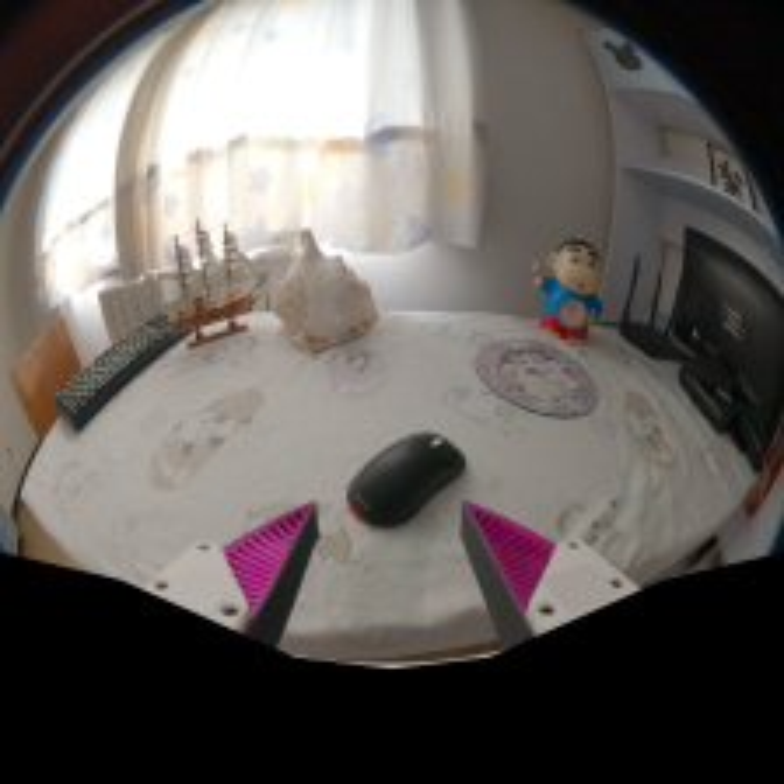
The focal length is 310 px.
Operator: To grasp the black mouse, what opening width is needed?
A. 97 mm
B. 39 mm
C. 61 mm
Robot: C.
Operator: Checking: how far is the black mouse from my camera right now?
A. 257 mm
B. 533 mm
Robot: A.
